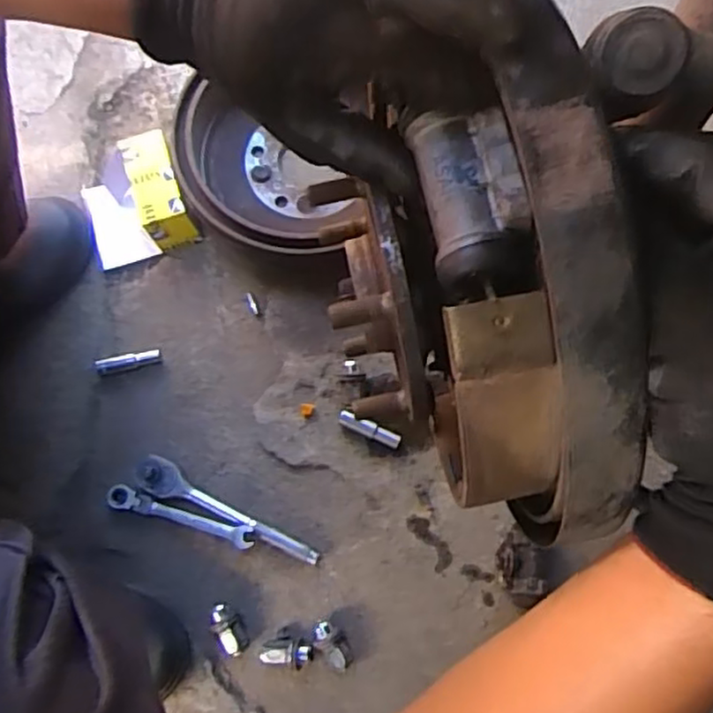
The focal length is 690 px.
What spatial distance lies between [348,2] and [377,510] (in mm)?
525

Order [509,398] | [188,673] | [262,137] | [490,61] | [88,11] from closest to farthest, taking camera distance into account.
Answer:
1. [490,61]
2. [509,398]
3. [88,11]
4. [188,673]
5. [262,137]

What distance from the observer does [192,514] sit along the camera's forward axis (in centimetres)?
66.5

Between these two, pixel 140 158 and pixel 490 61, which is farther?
pixel 140 158

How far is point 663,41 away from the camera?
0.28 metres

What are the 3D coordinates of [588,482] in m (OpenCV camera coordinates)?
(0.084, 0.046, 0.250)

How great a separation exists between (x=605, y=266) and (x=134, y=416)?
23.00 inches

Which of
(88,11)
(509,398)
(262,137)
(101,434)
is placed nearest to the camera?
(509,398)

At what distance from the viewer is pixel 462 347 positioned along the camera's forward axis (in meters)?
0.26

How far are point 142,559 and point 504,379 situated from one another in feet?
1.72

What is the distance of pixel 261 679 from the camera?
0.64m

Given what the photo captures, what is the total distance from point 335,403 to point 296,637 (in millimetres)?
224

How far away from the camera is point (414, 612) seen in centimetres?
66.5

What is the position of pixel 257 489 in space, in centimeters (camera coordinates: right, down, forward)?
(-9.8, 13.1, 68.2)

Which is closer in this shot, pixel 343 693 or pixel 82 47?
pixel 343 693

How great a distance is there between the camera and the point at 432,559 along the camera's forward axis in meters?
0.67

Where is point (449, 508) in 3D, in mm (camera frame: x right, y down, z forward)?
(92, 151, 684)

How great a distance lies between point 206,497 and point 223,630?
0.402ft

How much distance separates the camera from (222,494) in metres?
0.68

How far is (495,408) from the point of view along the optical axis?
26.4 centimetres

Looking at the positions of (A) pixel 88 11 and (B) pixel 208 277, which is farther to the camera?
(B) pixel 208 277

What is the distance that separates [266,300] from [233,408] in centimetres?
11.9

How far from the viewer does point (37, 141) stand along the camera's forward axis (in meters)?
0.78
